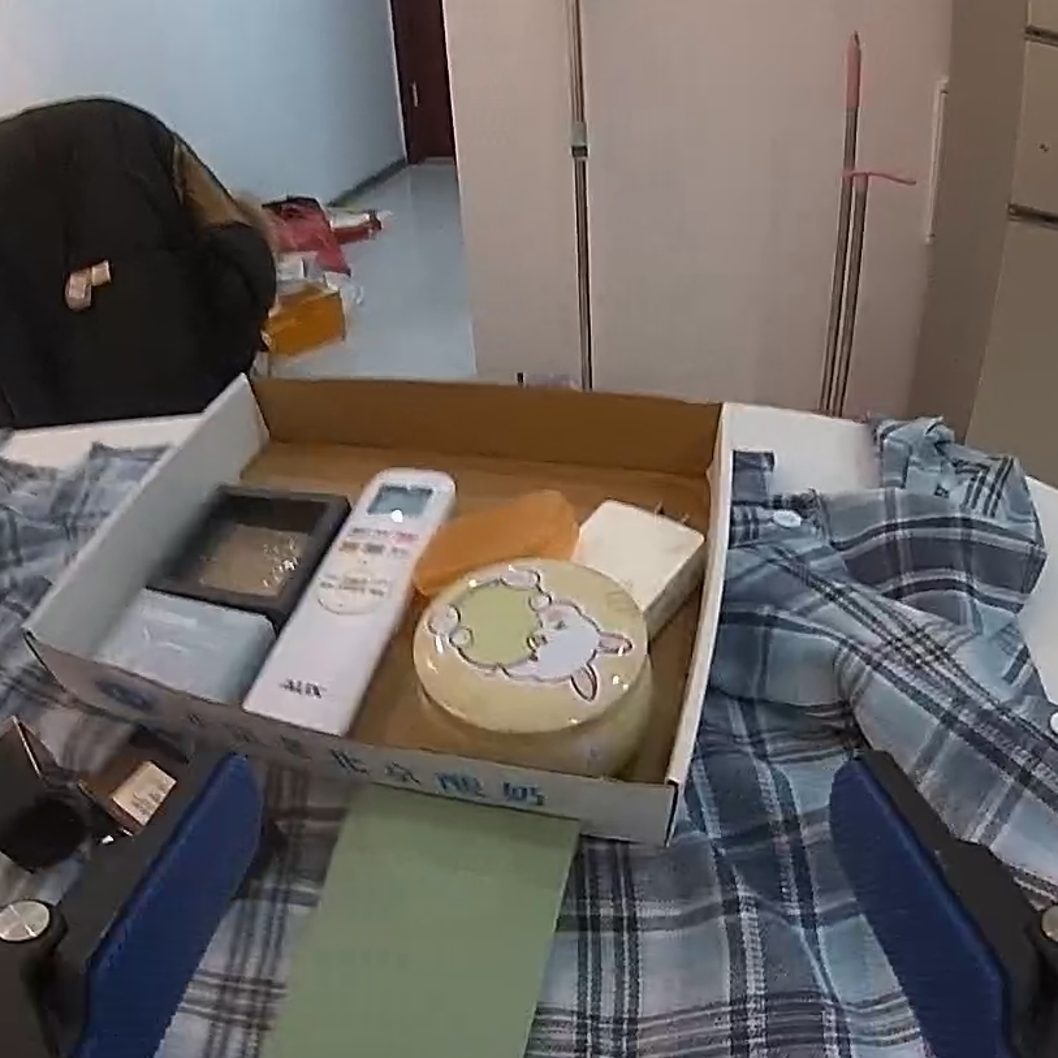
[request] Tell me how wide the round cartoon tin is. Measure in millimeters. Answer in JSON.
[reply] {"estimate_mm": 71}
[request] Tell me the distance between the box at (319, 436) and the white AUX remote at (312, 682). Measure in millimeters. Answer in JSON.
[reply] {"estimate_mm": 168}
